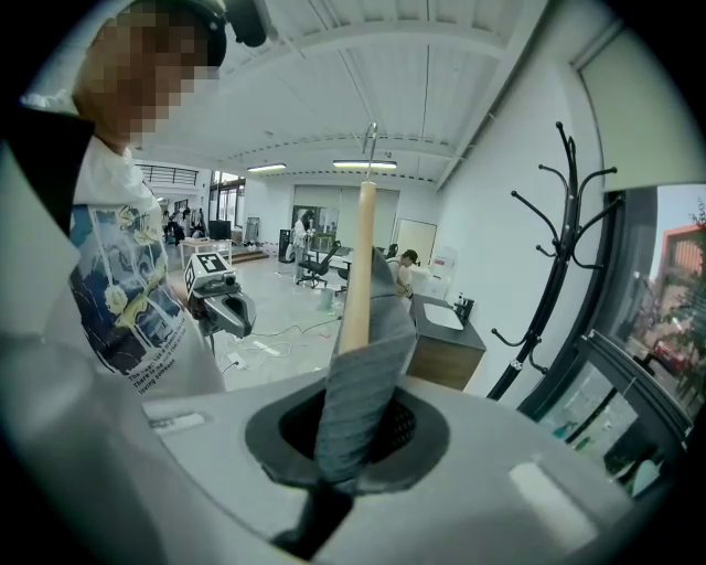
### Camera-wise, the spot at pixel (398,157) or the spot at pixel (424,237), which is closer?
spot at pixel (398,157)

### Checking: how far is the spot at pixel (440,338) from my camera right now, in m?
0.95

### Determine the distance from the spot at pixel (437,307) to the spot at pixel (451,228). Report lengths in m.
1.63

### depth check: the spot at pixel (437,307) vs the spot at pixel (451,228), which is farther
spot at pixel (451,228)

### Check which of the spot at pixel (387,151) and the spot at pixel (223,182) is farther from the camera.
spot at pixel (223,182)

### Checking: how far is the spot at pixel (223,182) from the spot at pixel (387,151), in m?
5.46

